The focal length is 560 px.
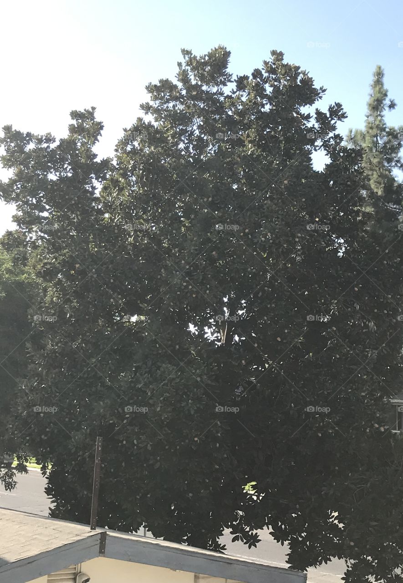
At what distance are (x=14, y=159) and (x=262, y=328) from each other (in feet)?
21.3

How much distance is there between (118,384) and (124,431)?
0.87 metres

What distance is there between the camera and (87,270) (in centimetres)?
1110

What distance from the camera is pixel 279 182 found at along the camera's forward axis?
11219mm

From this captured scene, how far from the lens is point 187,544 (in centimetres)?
1092

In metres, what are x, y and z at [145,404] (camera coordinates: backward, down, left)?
(-9.96, 2.01, 1.00)

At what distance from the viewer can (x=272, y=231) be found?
10.6m

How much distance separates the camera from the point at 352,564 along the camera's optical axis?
10352 millimetres

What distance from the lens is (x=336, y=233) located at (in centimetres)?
1196

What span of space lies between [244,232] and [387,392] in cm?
441

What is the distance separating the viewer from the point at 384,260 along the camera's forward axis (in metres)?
11.6

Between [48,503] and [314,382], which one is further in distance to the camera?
[48,503]

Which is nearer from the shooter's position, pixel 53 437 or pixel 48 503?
pixel 53 437

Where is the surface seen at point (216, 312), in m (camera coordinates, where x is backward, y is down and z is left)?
(-10.95, 0.41, -0.29)

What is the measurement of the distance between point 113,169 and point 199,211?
8.53 ft

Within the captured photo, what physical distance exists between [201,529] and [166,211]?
6.41 metres

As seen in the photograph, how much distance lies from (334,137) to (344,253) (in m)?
2.67

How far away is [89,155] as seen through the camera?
40.3ft

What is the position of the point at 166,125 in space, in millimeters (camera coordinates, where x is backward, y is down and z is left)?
(-12477, -3694, 783)

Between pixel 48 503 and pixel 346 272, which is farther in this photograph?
pixel 48 503

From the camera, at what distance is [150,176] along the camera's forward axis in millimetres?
11750
